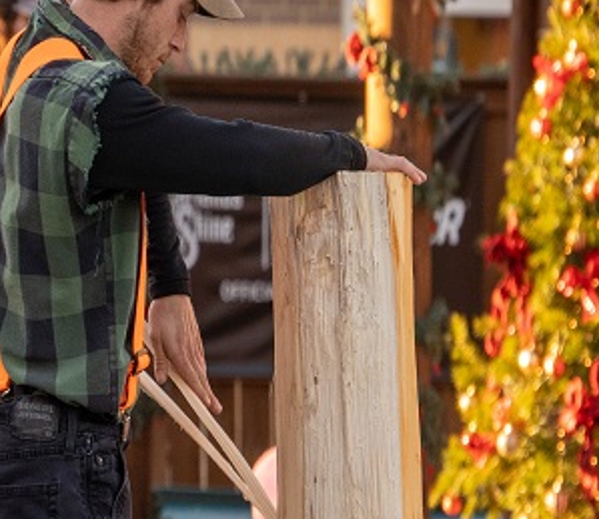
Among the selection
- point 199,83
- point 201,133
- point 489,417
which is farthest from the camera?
point 199,83

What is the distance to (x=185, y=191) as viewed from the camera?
8722 millimetres

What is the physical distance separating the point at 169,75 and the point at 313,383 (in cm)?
1430

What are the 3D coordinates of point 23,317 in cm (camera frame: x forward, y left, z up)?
(896, 45, -9)

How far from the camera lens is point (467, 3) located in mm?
43107

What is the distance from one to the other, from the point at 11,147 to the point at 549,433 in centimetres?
825

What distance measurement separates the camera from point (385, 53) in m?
16.8

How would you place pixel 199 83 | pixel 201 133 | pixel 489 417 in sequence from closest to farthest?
pixel 201 133 → pixel 489 417 → pixel 199 83

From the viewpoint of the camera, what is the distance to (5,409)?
903 centimetres

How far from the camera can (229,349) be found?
2432 centimetres

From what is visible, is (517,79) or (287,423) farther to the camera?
(517,79)

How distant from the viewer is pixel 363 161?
8927 mm

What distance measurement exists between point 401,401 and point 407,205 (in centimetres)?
33

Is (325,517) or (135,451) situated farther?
(135,451)

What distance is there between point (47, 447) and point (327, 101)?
1530cm

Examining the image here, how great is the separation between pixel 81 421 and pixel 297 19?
32642 millimetres

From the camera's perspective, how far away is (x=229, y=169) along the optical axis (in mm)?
8628

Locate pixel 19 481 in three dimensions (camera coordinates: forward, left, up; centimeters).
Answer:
(896, 45, -36)

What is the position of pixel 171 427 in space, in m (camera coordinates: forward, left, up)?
(24.02, 0.55, -0.73)

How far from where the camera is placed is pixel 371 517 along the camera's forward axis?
353 inches

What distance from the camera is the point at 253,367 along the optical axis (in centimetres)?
2430

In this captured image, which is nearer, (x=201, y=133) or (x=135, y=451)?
(x=201, y=133)

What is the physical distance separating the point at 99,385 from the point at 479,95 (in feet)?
50.3
